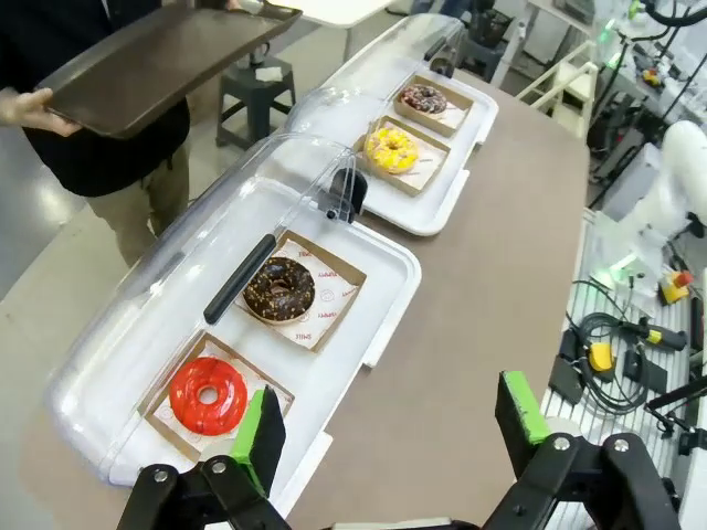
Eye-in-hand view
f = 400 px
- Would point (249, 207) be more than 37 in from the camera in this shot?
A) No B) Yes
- A)
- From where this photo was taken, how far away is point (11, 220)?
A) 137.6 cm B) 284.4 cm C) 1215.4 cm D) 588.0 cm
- A)
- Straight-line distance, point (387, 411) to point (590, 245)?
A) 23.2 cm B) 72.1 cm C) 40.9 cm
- B)
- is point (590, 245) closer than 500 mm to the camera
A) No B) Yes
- A)
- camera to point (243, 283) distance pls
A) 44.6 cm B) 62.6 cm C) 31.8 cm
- C)
